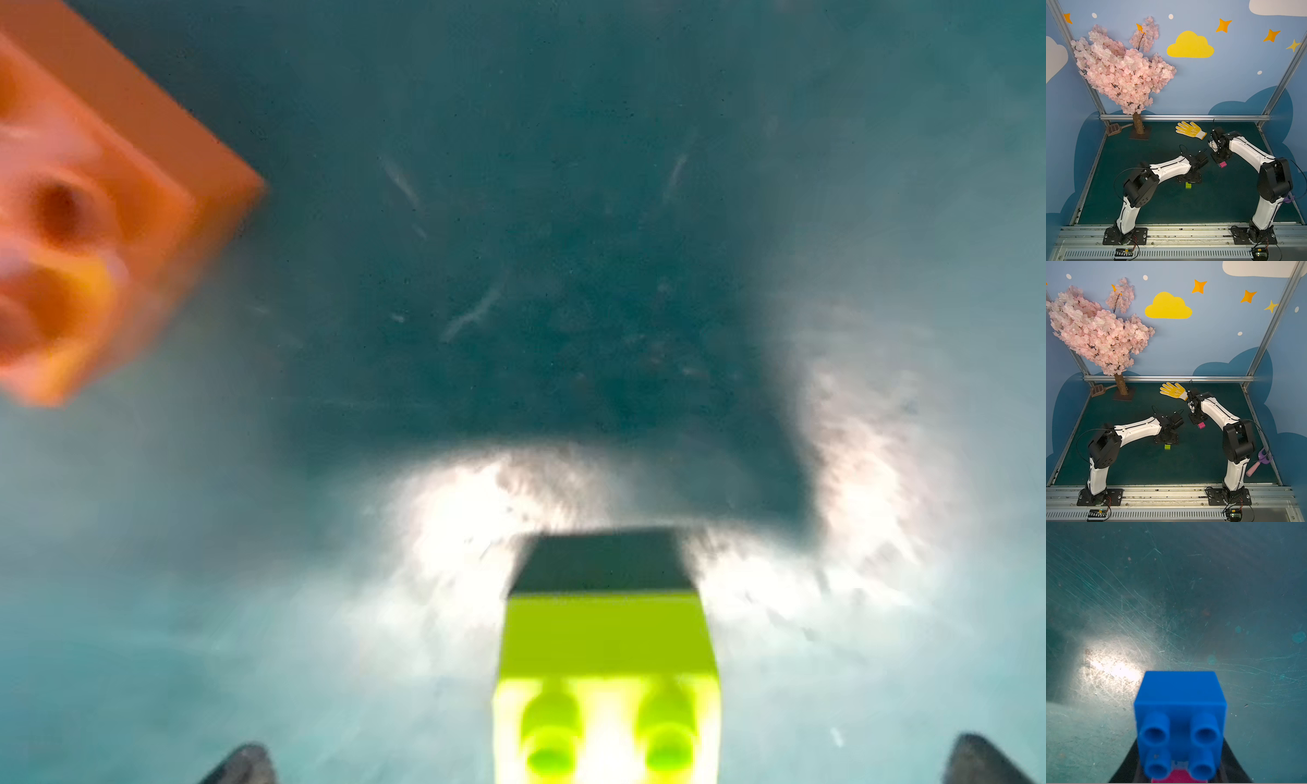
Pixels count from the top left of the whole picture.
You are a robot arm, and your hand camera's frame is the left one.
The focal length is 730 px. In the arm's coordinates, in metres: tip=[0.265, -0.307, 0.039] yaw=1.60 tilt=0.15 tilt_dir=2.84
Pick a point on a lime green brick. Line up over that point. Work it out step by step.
Lime green brick: at (599, 650)
Going straight down, the gripper lands at: (610, 676)
Error right in the picture ≈ -0.002 m
Error up in the picture ≈ 0.000 m
Picture right, in the arm's axes = (cos(yaw), sin(yaw)) = (cos(1.60), sin(1.60)) = (-0.029, 1.000)
Picture up, in the arm's axes = (-sin(yaw), cos(yaw)) = (-1.000, -0.029)
Move = error right * picture right + error up * picture up = -0.002 * (-0.029, 1.000) + 0.000 * (-1.000, -0.029) = (0.000, -0.002) m
Target = tip + move = (0.265, -0.307) + (0.000, -0.002) = (0.265, -0.309) m
Distance to move = sqrt(0.000^2 + (-0.002)^2) = 0.002 m
Lined up to begin with (within 0.02 m)? 0.002 < 0.02, so yes
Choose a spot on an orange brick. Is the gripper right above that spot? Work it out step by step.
Orange brick: at (4, 184)
Going straight down, the gripper lands at: (610, 676)
Error right in the picture ≈ -0.068 m
Error up in the picture ≈ 0.065 m
Picture right, in the arm's axes = (cos(yaw), sin(yaw)) = (cos(1.60), sin(1.60)) = (-0.029, 1.000)
Picture up, in the arm's axes = (-sin(yaw), cos(yaw)) = (-1.000, -0.029)
Move = error right * picture right + error up * picture up = -0.068 * (-0.029, 1.000) + 0.065 * (-1.000, -0.029) = (-0.063, -0.070) m
Target = tip + move = (0.265, -0.307) + (-0.063, -0.070) = (0.202, -0.377) m
Distance to move = sqrt((-0.063)^2 + (-0.070)^2) = 0.094 m
Lined up (within 0.02 m)? 0.094 >= 0.02, so no
